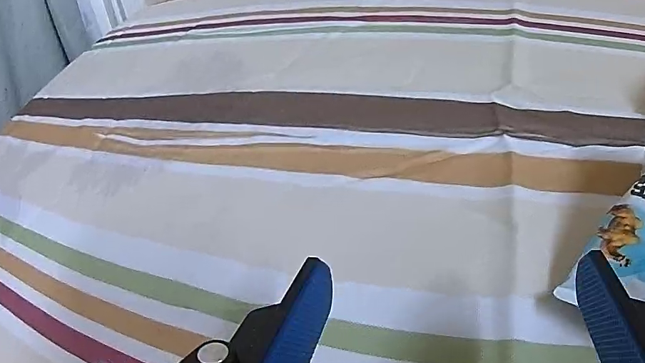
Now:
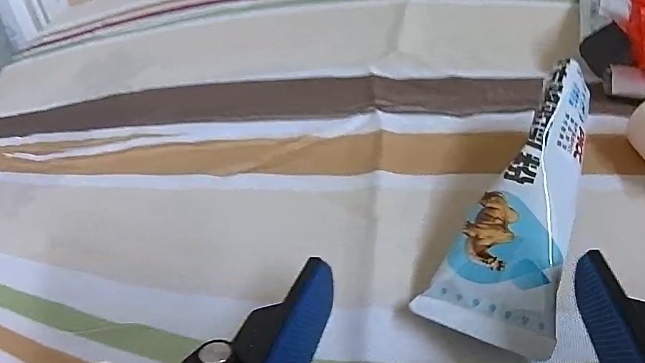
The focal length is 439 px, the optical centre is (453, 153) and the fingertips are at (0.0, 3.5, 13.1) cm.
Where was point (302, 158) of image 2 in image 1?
[438, 170]
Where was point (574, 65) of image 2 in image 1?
out of view
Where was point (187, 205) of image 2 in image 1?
[325, 201]
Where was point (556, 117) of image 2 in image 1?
out of view
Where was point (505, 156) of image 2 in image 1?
[626, 179]
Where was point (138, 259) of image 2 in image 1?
[271, 246]
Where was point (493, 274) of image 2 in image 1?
[621, 269]
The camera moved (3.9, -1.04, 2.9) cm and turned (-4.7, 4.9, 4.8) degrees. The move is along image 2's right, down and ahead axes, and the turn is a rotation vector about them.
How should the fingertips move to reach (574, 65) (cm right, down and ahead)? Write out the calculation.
Match in image 1: out of view, so can't triangulate
Estimated depth ≈ 15.5 cm
Right of the camera ≈ 4.5 cm
Down from the camera ≈ -3.2 cm
From the fingertips = (right, down, depth) - fingertips = (4.5, -3.2, 15.5) - (0.0, 3.5, 13.1) = (4.5, -6.7, 2.4) cm
Between the fingers? no
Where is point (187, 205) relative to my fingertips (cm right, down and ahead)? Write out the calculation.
Match in image 1: (325, 201)
Lens distortion: too large to triangulate
Estimated depth ≈ 16.0 cm
Right of the camera ≈ -11.2 cm
Down from the camera ≈ 2.2 cm
From the fingertips = (right, down, depth) - fingertips = (-11.2, 2.2, 16.0) - (0.0, 3.5, 13.1) = (-11.2, -1.3, 2.9) cm
Between the fingers? no
